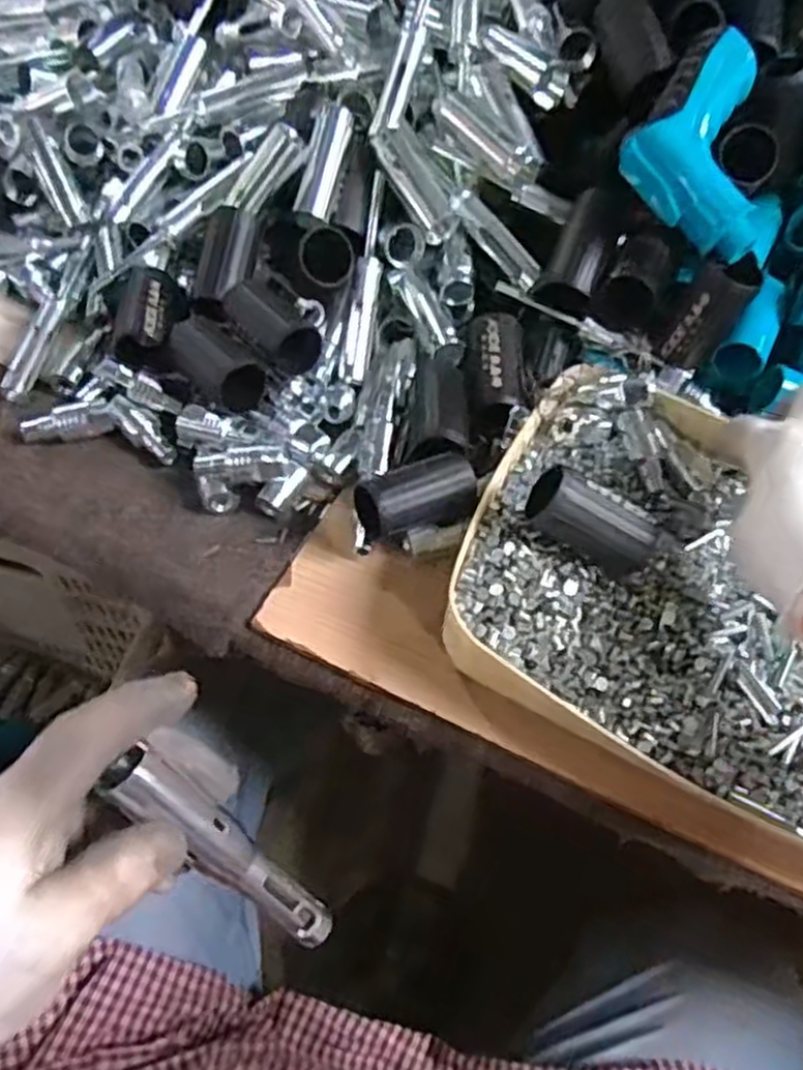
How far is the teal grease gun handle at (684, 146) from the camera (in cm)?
43.9
